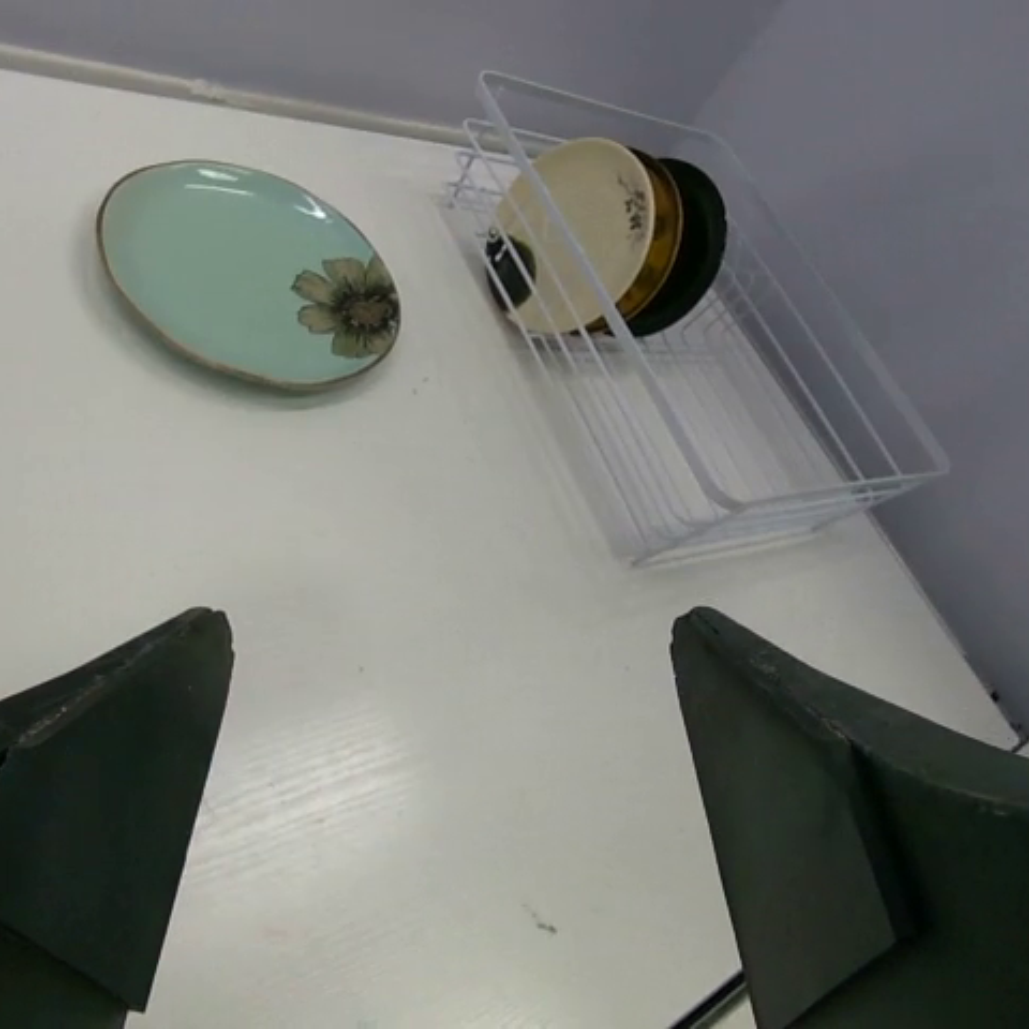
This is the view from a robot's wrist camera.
(1) In this image, is the teal plate narrower than 43 cm?
Solution: Yes.
(2) Work out how far the teal plate @ x=251, y=277 is from the rack @ x=747, y=427. No need to be exact. Use a full sentence.
Solution: The actual distance between the teal plate @ x=251, y=277 and the rack @ x=747, y=427 is close to 46 cm.
(3) Between the rack and the teal plate, which is at greater depth? Use a full sentence.
Solution: Comparing how far the rack and the teal plate are from the camera, the farther is the rack.
